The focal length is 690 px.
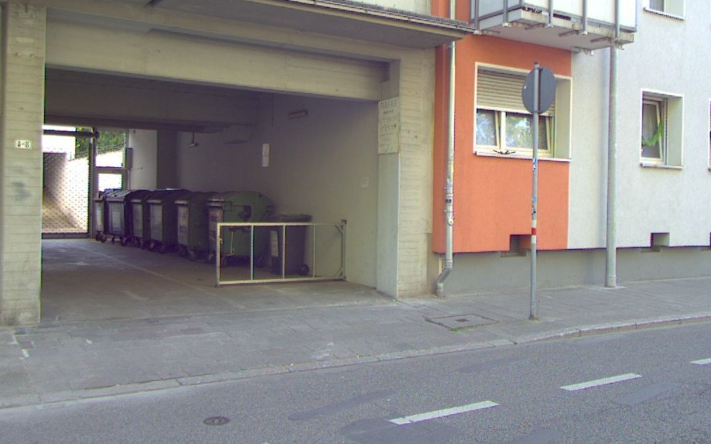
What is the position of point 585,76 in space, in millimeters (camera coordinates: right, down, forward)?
(3939, -2411, 12010)

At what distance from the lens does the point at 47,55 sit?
7884 mm

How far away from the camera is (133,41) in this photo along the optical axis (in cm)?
845

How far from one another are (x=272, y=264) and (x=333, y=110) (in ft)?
9.39

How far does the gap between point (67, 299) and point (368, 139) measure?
5026 mm

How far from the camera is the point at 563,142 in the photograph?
465 inches

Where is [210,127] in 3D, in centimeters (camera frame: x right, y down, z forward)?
(-353, -220, 1650)

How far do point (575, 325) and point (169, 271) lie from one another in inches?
253

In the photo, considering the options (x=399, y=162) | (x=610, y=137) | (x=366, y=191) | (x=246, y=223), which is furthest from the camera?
(x=246, y=223)

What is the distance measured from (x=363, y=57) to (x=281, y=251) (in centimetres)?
373

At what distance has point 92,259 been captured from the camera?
13.0m

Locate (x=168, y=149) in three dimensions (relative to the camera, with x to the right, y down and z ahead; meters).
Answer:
(-5.24, -1.95, 18.99)

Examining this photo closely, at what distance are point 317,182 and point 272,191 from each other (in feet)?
5.94

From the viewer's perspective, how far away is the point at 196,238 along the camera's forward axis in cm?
1445

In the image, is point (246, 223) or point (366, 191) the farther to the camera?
point (246, 223)

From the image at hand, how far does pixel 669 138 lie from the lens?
13.6 metres

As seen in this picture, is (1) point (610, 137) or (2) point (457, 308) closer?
(2) point (457, 308)

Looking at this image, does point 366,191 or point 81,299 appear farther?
point 366,191

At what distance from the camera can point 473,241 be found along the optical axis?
10.7 meters

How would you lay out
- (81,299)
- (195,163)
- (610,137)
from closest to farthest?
(81,299) < (610,137) < (195,163)

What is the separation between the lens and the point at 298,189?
1288 cm

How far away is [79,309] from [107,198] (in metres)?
11.3

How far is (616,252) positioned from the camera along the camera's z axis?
1295 centimetres
